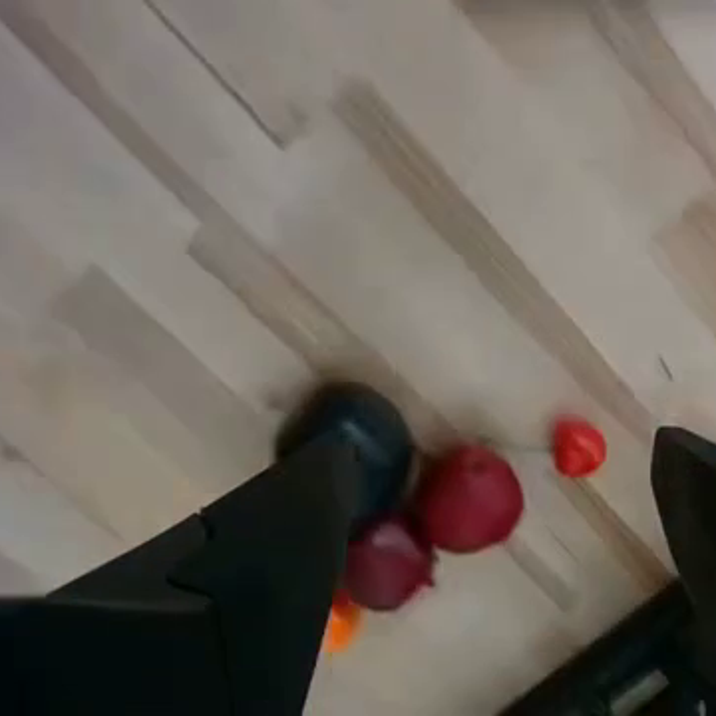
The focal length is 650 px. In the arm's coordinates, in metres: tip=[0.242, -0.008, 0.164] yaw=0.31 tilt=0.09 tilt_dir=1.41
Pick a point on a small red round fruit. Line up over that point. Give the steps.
Small red round fruit: pixel (575, 436)
Spot straight below the gripper: (463, 286)
Gap right in the picture ≈ 0.051 m
Gap up in the picture ≈ -0.068 m
Picture right, in the arm's axes = (cos(yaw), sin(yaw)) = (cos(0.31), sin(0.31)) = (0.952, 0.305)
Picture up, in the arm's axes = (-sin(yaw), cos(yaw)) = (-0.305, 0.952)
Move = gap right × picture right + gap up × picture up = 0.051 × (0.952, 0.305) + (-0.068) × (-0.305, 0.952) = (0.069, -0.049) m
New position = tip + move = (0.242, -0.008) + (0.069, -0.049) = (0.311, -0.057) m
Distance to move = √(0.069² + (-0.049)²) = 0.085 m
Lined up to begin with (within 0.02 m)? 0.085 ≥ 0.02, so no
